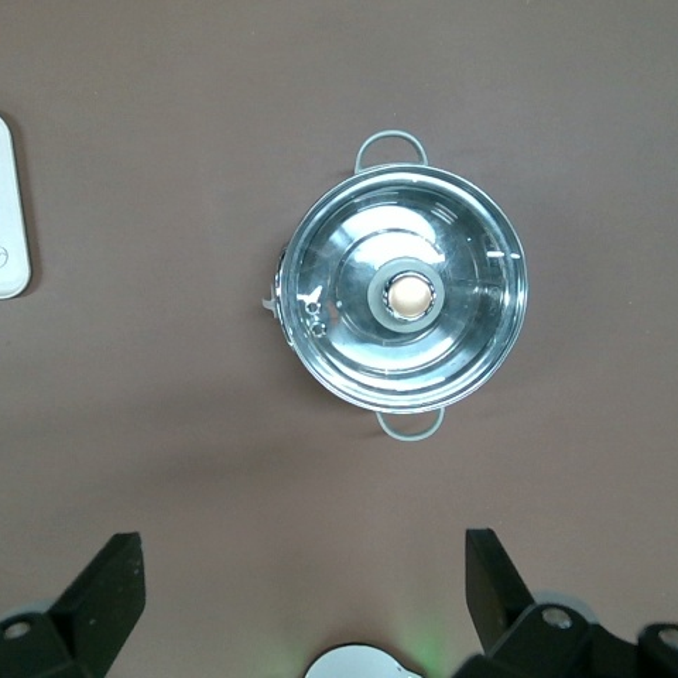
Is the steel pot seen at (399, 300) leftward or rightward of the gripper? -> Right, as far as I can tell.
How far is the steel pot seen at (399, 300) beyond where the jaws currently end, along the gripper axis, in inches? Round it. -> Roughly 13in ahead of the tips.
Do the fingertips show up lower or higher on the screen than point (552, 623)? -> The fingertips are higher in the shot.
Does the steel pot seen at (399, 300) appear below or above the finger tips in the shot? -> In the shot, the steel pot seen at (399, 300) is above the finger tips.
